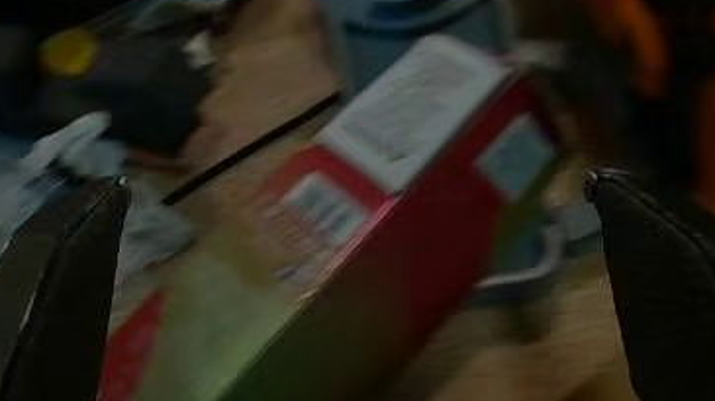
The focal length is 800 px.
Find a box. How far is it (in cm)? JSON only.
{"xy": [267, 335], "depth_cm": 14.7}
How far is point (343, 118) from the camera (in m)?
0.175
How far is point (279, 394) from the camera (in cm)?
15.2
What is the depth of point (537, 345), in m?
0.176
